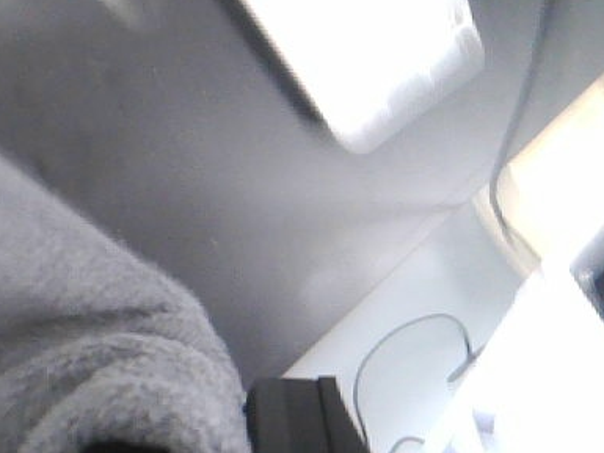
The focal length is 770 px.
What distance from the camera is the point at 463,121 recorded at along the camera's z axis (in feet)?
1.740

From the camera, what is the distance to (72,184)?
38.0 centimetres

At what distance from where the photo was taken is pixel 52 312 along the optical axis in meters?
0.169

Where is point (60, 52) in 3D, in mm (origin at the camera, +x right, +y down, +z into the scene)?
(-125, -90, 394)

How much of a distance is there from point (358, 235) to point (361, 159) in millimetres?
49

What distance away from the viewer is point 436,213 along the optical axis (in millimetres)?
500

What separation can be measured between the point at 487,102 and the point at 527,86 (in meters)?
0.045

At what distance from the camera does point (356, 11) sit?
1.637 ft

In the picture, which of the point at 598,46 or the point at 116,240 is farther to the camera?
the point at 598,46

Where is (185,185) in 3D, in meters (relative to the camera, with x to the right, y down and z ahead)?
(-0.062, -0.022, 0.413)

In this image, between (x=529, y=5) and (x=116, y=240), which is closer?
(x=116, y=240)

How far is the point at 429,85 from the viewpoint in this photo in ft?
1.705

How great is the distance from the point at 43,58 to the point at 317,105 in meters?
0.161

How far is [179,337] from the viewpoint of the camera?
12.7cm

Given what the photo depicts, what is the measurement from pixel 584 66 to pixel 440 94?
0.151 metres

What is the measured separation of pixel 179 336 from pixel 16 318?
0.062m

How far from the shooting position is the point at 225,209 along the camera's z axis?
0.421m

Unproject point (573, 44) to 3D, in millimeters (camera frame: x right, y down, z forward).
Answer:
(201, -136, 610)

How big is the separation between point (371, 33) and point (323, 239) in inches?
5.59

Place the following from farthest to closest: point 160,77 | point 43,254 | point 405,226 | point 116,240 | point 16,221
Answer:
point 405,226 → point 160,77 → point 116,240 → point 16,221 → point 43,254

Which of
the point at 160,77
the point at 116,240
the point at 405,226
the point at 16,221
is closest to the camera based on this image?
the point at 16,221

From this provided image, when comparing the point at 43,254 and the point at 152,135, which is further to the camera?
the point at 152,135

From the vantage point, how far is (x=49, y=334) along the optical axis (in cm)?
16.1
